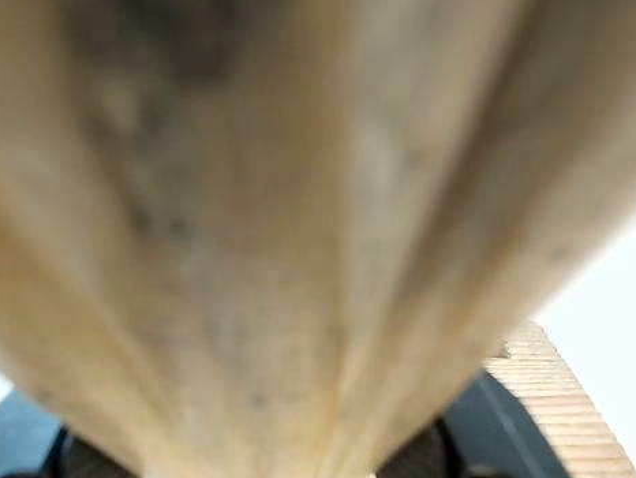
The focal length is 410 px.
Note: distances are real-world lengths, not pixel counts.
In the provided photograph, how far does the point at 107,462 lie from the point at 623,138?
0.080 meters

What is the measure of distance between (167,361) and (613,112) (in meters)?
0.056

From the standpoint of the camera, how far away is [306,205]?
0.043 meters

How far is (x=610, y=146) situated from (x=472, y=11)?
2.2cm

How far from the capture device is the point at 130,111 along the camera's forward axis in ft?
0.122

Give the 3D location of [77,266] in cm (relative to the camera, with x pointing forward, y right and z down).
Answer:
(4.3, -2.7, 0.3)

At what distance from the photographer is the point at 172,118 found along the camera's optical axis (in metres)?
0.038

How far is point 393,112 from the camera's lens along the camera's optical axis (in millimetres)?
41

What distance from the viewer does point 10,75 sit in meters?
0.035

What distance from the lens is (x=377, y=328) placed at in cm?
5.1

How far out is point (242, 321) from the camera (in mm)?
48

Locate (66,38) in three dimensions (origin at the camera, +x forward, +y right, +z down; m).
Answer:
(0.035, -0.022, -0.017)

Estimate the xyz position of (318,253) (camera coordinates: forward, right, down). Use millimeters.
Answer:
(45, 0, 2)

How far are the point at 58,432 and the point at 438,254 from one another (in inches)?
2.16

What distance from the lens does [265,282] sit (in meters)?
0.045

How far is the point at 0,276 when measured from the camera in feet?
0.143

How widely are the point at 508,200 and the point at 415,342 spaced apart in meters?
0.020
